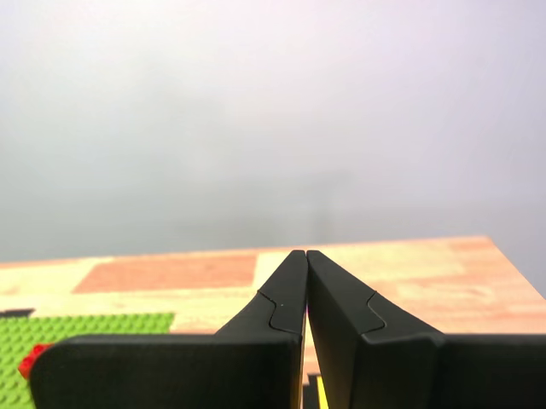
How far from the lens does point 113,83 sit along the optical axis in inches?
36.36

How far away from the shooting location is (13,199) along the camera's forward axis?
1.103m

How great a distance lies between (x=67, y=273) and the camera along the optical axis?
56.1cm

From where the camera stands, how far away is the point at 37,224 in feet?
3.743

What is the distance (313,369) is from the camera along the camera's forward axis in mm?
351

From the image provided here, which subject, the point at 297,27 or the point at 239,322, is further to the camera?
the point at 297,27

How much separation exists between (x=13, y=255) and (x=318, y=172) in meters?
1.131

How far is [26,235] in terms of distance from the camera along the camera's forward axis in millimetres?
1163

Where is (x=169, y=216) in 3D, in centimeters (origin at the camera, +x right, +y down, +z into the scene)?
(-35.9, 4.1, 110.3)

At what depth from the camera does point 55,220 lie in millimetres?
1128

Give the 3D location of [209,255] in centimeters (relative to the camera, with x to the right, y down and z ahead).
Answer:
(-11.6, 8.5, 56.6)

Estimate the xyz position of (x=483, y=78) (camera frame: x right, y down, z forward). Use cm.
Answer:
(52.8, -32.5, 86.2)

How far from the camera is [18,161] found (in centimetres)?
104.1

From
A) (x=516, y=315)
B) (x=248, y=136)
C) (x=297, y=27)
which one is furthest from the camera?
(x=248, y=136)

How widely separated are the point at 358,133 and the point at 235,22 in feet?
1.428

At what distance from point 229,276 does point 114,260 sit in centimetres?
22.3

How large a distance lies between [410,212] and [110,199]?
37.63 inches

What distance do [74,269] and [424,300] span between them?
55.4 centimetres

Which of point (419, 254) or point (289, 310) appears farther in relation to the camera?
point (419, 254)

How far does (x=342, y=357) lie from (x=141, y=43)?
39.29 inches

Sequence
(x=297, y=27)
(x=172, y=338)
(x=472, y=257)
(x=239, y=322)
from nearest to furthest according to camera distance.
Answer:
(x=172, y=338) → (x=239, y=322) → (x=472, y=257) → (x=297, y=27)

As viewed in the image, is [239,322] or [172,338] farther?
[239,322]

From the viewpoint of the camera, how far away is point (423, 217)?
1046 mm
